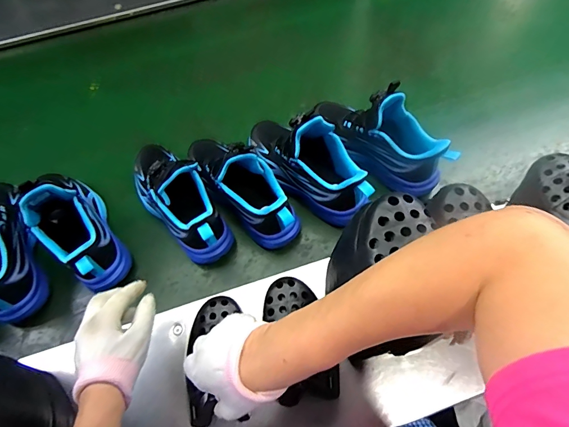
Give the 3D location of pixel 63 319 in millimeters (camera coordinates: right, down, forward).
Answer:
(-335, 162, 564)

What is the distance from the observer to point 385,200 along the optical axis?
0.388m

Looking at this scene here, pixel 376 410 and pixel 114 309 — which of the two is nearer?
pixel 114 309

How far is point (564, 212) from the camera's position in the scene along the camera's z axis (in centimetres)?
40.4

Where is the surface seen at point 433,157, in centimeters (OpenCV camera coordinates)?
(22.5, -8.5, 56.1)

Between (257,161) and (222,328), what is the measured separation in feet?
0.893

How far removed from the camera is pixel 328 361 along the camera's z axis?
0.941ft

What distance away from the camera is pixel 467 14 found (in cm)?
87.2

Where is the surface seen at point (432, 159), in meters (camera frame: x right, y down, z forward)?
(0.226, -0.082, 0.566)

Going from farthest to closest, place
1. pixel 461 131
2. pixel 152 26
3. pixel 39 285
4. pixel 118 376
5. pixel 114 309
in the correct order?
1. pixel 152 26
2. pixel 461 131
3. pixel 39 285
4. pixel 114 309
5. pixel 118 376

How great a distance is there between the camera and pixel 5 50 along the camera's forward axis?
0.871m

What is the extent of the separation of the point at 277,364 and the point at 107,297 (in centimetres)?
23.5

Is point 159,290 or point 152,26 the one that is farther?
point 152,26

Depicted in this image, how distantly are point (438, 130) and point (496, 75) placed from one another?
0.200 meters

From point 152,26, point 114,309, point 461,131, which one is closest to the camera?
point 114,309

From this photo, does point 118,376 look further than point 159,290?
No

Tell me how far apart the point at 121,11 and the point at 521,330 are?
108.6 centimetres

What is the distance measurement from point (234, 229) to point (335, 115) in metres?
0.281

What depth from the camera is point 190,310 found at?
21.35 inches

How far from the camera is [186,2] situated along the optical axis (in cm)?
96.9

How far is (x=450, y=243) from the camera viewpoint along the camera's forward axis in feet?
0.786

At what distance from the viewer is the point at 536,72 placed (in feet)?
2.478

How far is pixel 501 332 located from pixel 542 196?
0.996 ft
